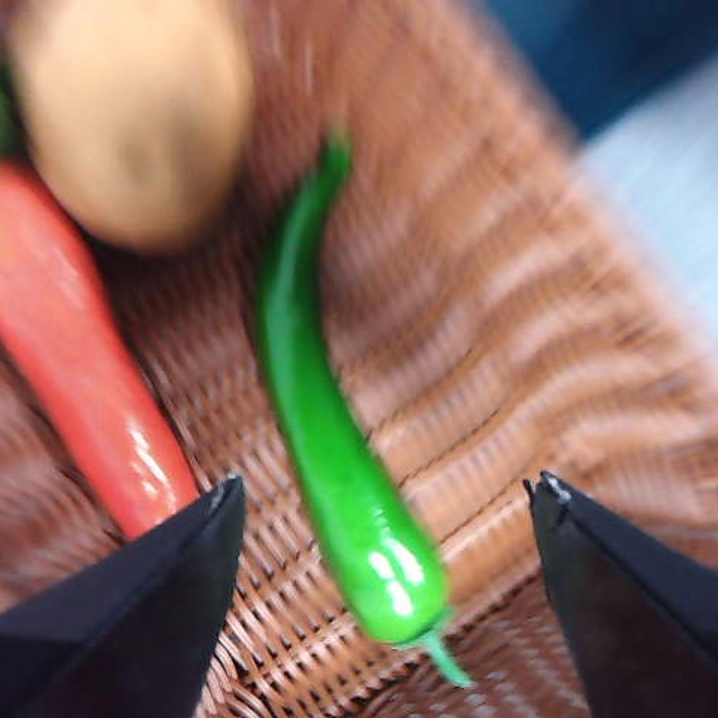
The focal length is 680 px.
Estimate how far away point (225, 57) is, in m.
0.197
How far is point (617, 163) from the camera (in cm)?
26.7
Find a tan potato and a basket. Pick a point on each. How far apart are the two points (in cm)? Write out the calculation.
Tan potato: pixel (135, 89), depth: about 18.5 cm
Basket: pixel (507, 343), depth: about 23.6 cm
Gap in the image plane: about 12.9 cm
Depth gap = 23.6 - 18.5 = 5.1 cm
Distance = sqrt(gap in the image plane^2 + depth gap^2) = sqrt(12.9^2 + 5.1^2) = 13.9 cm
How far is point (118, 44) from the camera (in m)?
0.186
